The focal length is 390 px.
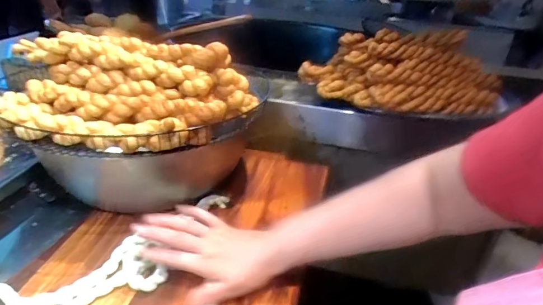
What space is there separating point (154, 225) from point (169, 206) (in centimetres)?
13.3

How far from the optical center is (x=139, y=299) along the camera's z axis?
44.5cm

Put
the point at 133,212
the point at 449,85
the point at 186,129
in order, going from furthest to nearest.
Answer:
the point at 449,85 → the point at 133,212 → the point at 186,129

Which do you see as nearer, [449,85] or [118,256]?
[118,256]

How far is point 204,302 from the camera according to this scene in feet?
1.418

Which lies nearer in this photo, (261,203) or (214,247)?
(214,247)

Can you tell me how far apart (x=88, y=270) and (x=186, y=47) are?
307 millimetres

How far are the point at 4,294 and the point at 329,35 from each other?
54.39 inches

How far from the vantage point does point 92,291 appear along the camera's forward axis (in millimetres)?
448

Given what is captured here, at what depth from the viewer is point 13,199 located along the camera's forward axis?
2.112 feet

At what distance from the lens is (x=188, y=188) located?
1.908 feet

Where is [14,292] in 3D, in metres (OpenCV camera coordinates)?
(-0.288, 0.158, 0.435)

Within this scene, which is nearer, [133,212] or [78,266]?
[78,266]

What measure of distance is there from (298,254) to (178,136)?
0.646ft

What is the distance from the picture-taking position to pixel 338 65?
832mm

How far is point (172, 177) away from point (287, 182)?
22.6 centimetres

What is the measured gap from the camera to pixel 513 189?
1.036 ft

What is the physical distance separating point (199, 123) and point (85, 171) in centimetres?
17.7

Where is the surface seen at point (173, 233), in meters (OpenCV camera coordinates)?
(-0.116, 0.096, 0.460)

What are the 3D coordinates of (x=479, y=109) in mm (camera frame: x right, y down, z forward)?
(409, -85, 764)

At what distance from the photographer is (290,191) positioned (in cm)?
67.9

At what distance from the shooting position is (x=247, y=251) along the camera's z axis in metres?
0.460

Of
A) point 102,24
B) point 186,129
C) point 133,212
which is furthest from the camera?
point 102,24
